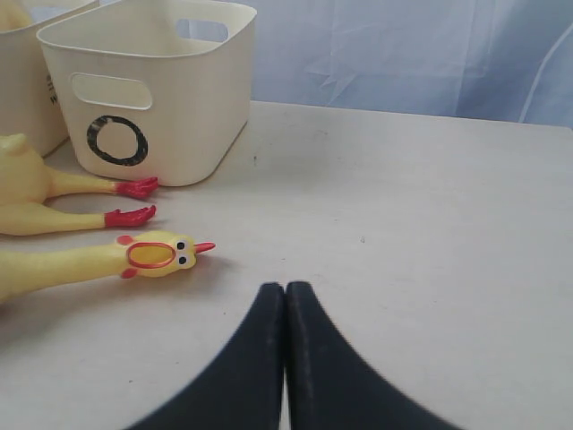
> In this picture, how far from the camera is the point at x=493, y=296?
Approximately 36.4 cm
> In this picture, how far from the camera is the point at x=403, y=19?
Approximately 69.3 cm
> In this picture, how far from the camera is the point at x=109, y=81?
Approximately 42.3 cm
> In this picture, how far from the camera is the point at x=68, y=255?
Approximately 32.8 cm
> In this picture, how far from the camera is the point at x=534, y=411?
Approximately 28.2 cm
> In this picture, how far from the camera is the point at x=83, y=191?
Approximately 45.6 cm
> Estimate how far from the lens the point at x=171, y=250 is.
Approximately 34.5 cm
